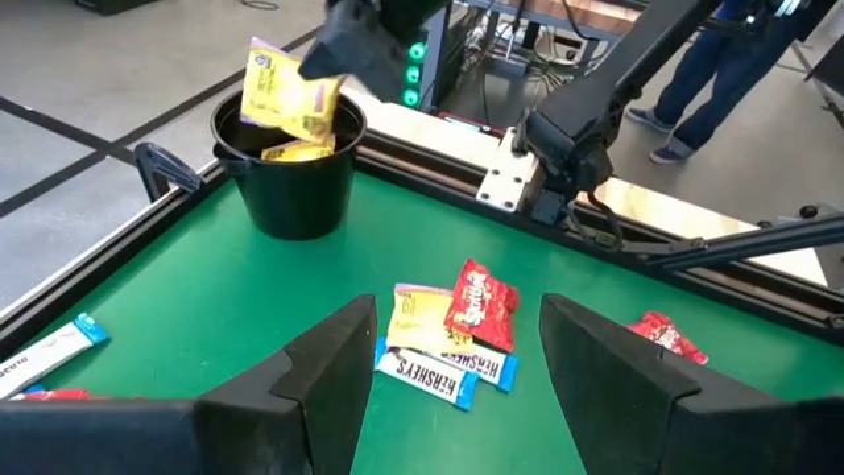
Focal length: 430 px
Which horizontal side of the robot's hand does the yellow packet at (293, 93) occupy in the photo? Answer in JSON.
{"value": "left"}
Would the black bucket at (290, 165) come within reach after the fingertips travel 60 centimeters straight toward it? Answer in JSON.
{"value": true}
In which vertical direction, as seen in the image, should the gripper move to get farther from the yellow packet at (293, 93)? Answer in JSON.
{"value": "down"}
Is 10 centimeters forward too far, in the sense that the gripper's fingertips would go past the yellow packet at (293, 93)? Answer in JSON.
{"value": false}
